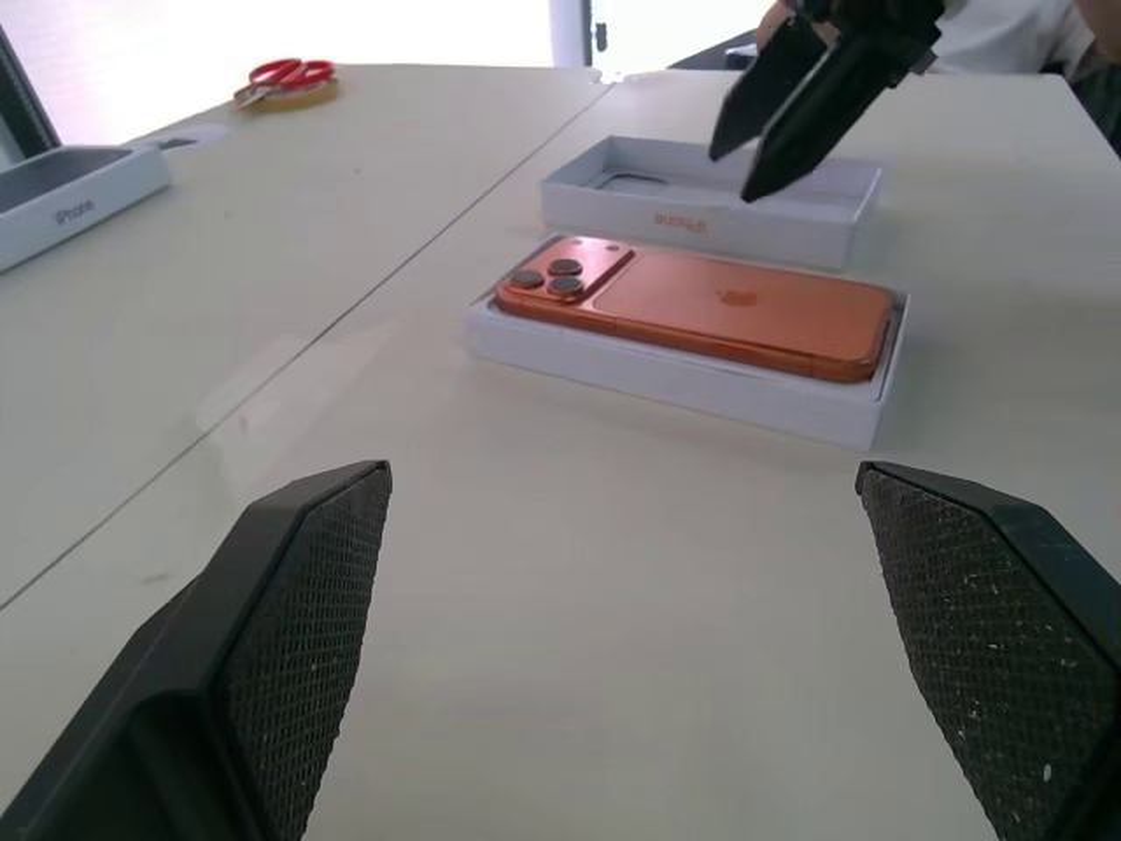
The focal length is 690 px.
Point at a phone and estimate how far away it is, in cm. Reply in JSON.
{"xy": [792, 323], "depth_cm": 26.5}
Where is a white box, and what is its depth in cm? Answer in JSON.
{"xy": [683, 214], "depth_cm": 37.7}
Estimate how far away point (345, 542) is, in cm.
8.4
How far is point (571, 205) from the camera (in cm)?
41.2
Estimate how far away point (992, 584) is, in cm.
7.2
